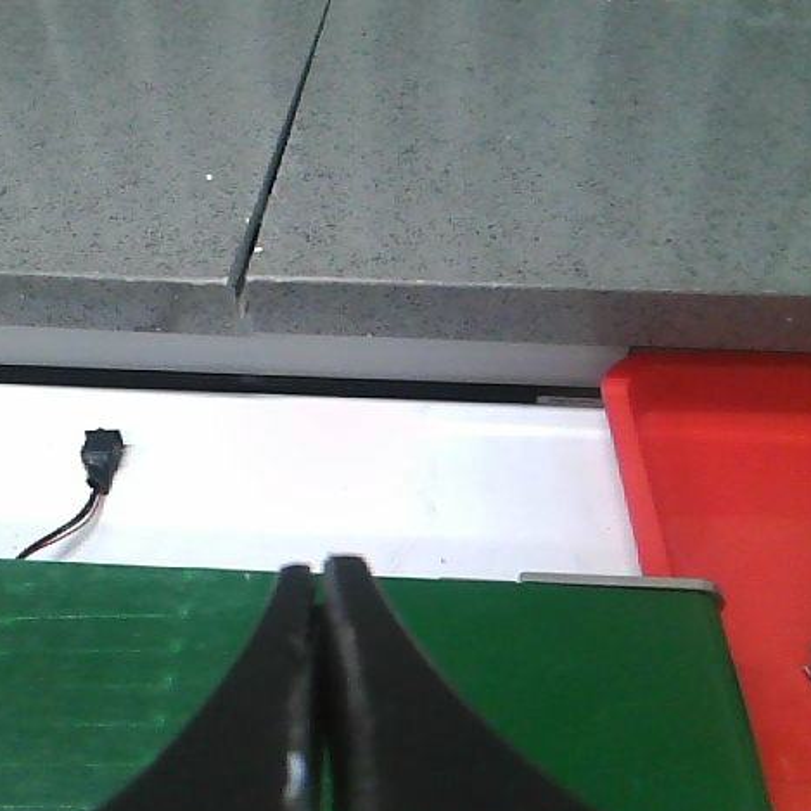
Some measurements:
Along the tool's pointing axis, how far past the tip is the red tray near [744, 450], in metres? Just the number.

0.346

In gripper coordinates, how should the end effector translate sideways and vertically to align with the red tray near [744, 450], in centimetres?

23.7 to the right, 12.8 down

